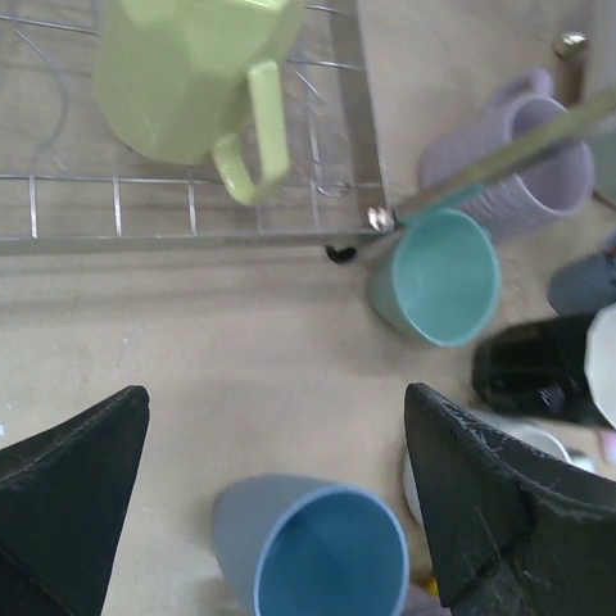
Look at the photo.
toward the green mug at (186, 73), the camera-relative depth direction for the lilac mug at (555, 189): closer
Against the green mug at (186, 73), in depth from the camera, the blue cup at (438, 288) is farther.
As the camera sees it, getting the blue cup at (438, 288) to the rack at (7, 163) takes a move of 26.6cm to the left, 6.4cm up and 10.4cm back.
